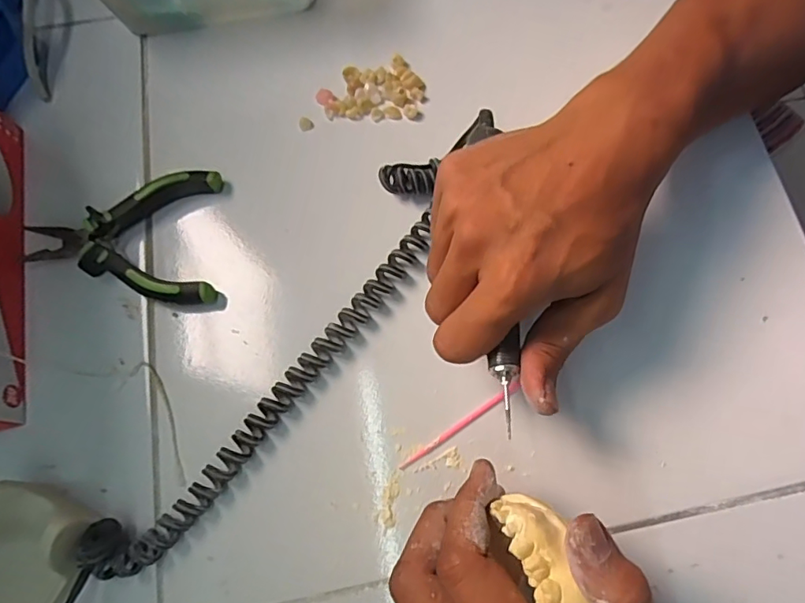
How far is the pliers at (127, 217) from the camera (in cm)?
31.4
